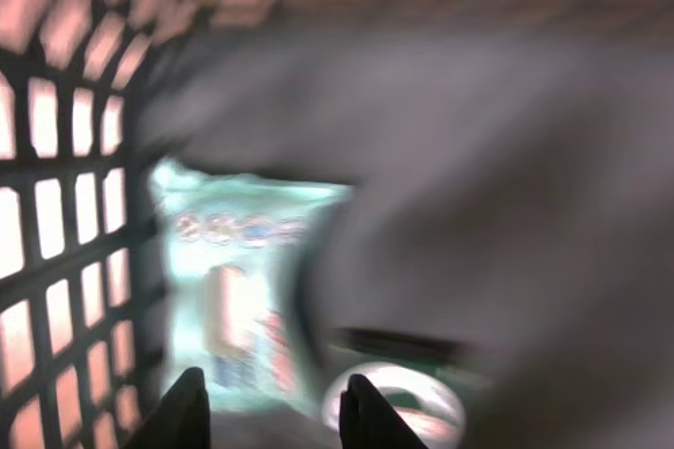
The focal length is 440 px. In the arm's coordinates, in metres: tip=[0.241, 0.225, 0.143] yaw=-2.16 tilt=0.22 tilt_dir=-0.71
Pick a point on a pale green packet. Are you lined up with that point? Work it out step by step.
Pale green packet: at (238, 221)
Spot straight below the gripper: (278, 267)
Error right in the picture ≈ -0.017 m
Error up in the picture ≈ 0.020 m
Picture right, in the arm's axes = (cos(yaw), sin(yaw)) = (cos(-2.16), sin(-2.16)) = (-0.556, -0.831)
Picture up, in the arm's axes = (-sin(yaw), cos(yaw)) = (0.831, -0.556)
Move = error right · picture right + error up · picture up = -0.017 · (-0.556, -0.831) + 0.020 · (0.831, -0.556) = (0.026, 0.003) m
New position = tip + move = (0.241, 0.225) + (0.026, 0.003) = (0.267, 0.228) m
Length of the move = √(0.026² + 0.003²) = 0.026 m
Lined up (within 0.02 m)? 0.026 ≥ 0.02, so no
